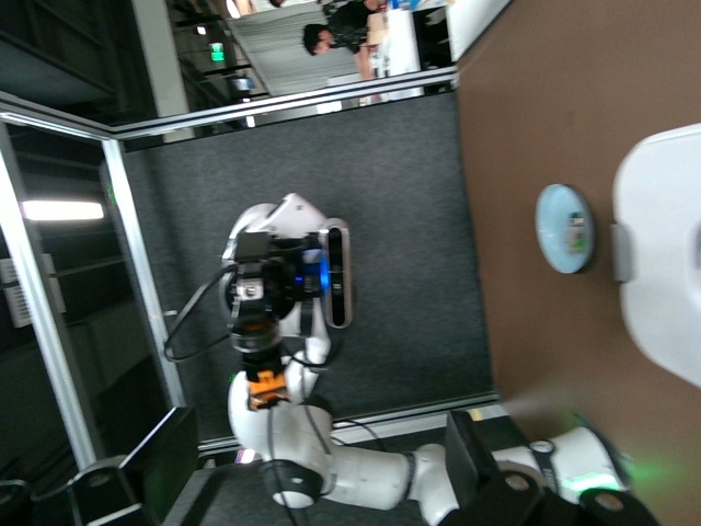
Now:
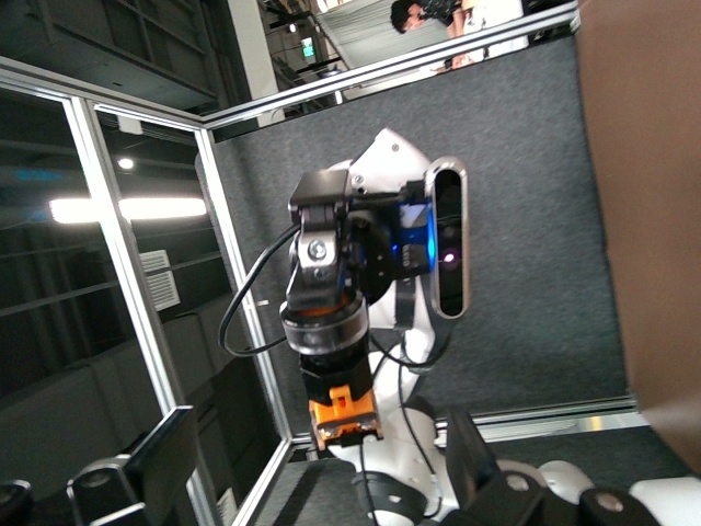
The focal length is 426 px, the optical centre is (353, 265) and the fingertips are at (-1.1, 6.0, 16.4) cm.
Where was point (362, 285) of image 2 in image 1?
[276, 307]
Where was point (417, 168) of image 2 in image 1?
[315, 222]
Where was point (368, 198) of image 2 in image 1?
[280, 245]
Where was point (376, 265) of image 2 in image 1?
[286, 293]
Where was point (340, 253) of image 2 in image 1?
[265, 291]
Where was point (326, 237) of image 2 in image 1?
[257, 282]
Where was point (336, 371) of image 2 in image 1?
[263, 362]
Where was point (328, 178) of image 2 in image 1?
[255, 241]
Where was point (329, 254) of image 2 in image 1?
[258, 292]
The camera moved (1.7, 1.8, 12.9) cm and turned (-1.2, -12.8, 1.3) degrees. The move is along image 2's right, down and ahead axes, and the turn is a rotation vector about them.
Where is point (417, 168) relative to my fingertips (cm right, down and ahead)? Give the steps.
Match in image 1: (315, 222)
Lens distortion: small
Corrected for the turn = (315, 222) rotated by (1.2, 12.8, -1.3) degrees = (410, 212)
Disparity in y = 212 - 168 = 44 px
Pixels from centre = 212 - 265 = -53 px
Depth = (focal length * move down - pixels from centre * move ahead) / disparity = (426 * 1.8 - (-53) * 12.9) / 44 = (766.8 - (-683.7)) / 44 = 1450.5 / 44 = 33.0 cm
Right of the camera = (x - centre x) * depth / focal length = (417 - 353) * 33.0 / 426 = 5.0 cm
Down from the camera = (y - centre y) * depth / focal length = (168 - 265) * 33.0 / 426 = -7.5 cm
From the fingertips = (right, down, depth) - fingertips = (5.0, -7.5, 33.0) - (-1.1, 6.0, 16.4) = (6.1, -13.5, 16.6) cm
Between the fingers? no
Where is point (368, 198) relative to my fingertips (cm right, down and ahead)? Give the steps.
Match in image 1: (280, 245)
Lens distortion: small
Corrected for the turn = (280, 245) rotated by (1.2, 12.8, -1.3) degrees = (375, 237)
Disparity in y = 237 - 198 = 39 px
Pixels from centre = 237 - 265 = -28 px
Depth = (focal length * move down - pixels from centre * move ahead) / disparity = (426 * 1.8 - (-28) * 12.9) / 39 = (766.8 - (-361.2)) / 39 = 1128 / 39 = 28.9 cm
Right of the camera = (x - centre x) * depth / focal length = (368 - 353) * 28.9 / 426 = 1.0 cm
Down from the camera = (y - centre y) * depth / focal length = (198 - 265) * 28.9 / 426 = -4.5 cm
From the fingertips = (right, down, depth) - fingertips = (1.0, -4.5, 28.9) - (-1.1, 6.0, 16.4) = (2.1, -10.5, 12.5) cm
Between the fingers? no
